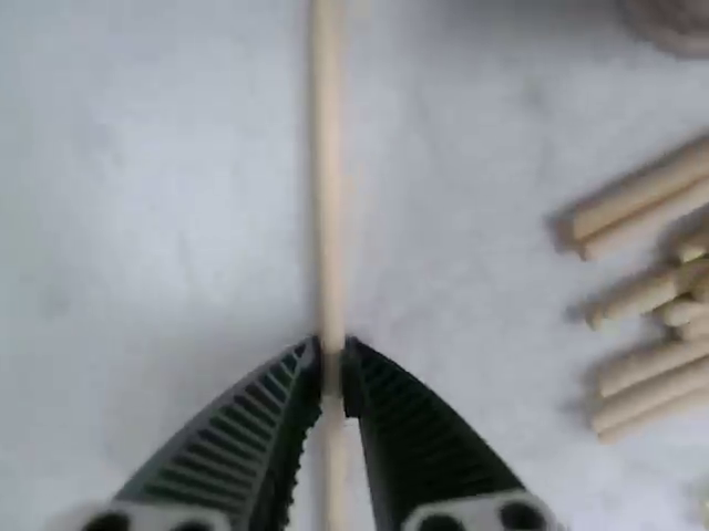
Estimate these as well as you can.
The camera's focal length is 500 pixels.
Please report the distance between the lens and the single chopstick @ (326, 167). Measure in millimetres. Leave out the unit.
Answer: 126
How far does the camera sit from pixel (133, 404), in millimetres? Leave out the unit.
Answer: 153
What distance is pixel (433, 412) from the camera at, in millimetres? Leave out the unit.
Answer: 105
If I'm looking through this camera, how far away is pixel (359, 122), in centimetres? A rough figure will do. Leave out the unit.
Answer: 12
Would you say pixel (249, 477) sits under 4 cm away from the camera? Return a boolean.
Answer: False
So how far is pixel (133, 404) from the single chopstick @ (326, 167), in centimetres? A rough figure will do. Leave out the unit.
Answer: 9
